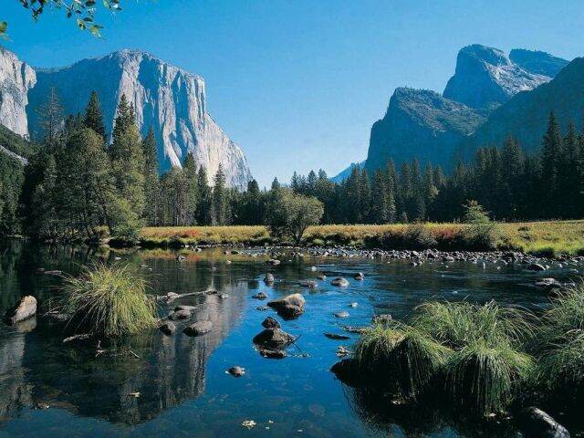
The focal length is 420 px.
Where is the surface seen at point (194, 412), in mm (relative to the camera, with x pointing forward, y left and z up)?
(7905, 1839, -3667)

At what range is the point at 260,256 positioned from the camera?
136 ft

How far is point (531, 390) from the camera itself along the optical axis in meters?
7.99

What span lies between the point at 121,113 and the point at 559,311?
7678 centimetres

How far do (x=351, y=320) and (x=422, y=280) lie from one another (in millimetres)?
11151

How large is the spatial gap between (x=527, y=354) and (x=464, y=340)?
1.20 metres

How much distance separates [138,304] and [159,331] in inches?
43.2

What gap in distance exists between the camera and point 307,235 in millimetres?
60234

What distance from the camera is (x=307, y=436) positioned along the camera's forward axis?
714 cm

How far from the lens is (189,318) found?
14921mm

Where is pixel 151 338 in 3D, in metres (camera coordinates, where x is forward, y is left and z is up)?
(12.50, 4.23, -3.57)

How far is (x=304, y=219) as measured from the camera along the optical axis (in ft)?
184

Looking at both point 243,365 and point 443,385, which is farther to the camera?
point 243,365

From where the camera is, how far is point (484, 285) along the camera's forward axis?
76.2 feet

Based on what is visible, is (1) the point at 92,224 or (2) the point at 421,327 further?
(1) the point at 92,224

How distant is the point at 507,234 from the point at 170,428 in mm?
48498

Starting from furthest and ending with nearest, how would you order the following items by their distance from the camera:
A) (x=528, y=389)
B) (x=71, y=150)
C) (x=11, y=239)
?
(x=11, y=239) > (x=71, y=150) > (x=528, y=389)

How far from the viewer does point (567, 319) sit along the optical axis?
30.0 feet

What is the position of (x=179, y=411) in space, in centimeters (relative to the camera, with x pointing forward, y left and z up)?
(797, 215, -366)

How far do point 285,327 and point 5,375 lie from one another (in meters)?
7.90

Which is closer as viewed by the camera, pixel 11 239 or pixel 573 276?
pixel 573 276

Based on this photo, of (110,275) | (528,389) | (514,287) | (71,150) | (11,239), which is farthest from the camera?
(11,239)

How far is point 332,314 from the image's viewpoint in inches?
630
